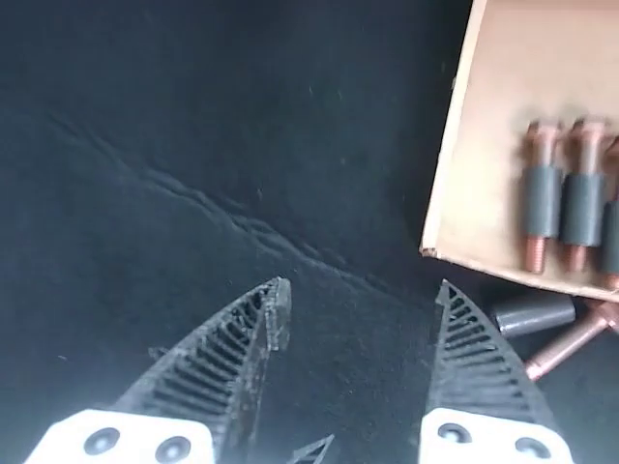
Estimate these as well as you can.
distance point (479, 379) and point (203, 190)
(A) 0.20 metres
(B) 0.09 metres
(A)
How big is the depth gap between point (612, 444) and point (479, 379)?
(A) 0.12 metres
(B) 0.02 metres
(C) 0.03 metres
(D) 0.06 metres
(A)
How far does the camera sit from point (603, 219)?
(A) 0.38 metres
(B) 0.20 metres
(B)
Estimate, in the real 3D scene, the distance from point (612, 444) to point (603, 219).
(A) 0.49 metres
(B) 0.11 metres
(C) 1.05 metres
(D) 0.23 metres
(B)
